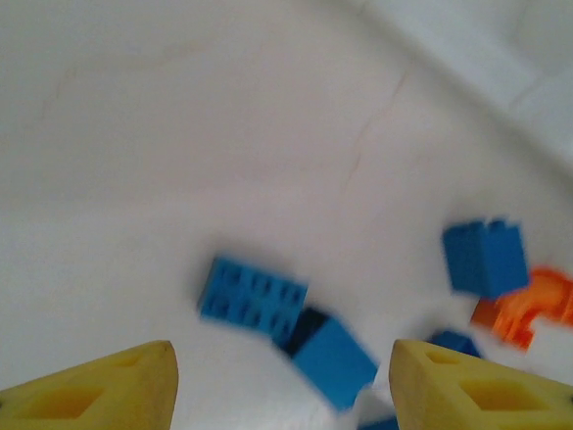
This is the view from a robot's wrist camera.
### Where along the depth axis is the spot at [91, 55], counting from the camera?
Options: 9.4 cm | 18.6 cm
18.6 cm

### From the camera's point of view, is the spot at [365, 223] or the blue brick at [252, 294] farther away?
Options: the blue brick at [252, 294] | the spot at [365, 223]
the spot at [365, 223]

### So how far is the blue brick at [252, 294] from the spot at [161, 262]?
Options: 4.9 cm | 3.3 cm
4.9 cm

